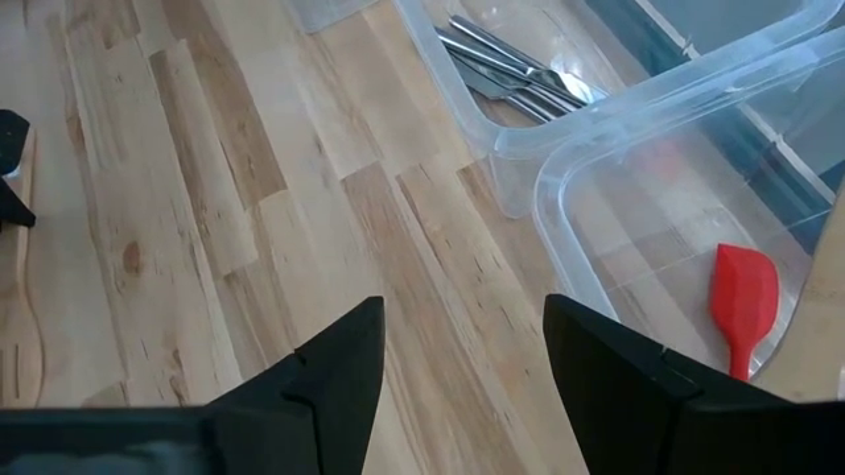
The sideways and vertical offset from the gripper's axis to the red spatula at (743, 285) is 20 cm to the right and 7 cm down.
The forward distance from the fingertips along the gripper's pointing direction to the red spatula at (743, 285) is 16 cm.
